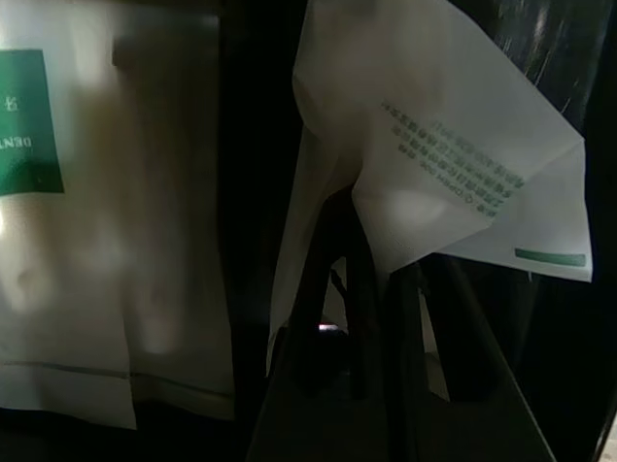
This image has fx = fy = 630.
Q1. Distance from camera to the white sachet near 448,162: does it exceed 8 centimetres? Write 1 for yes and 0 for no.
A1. 1

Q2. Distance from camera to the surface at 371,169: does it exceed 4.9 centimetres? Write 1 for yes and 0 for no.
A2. 1

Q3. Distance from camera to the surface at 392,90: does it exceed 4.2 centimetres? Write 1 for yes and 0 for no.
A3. 1

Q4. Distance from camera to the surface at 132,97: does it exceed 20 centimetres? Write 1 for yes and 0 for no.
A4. 0

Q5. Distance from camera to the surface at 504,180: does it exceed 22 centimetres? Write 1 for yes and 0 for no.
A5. 0

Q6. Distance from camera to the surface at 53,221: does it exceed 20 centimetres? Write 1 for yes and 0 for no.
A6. 0

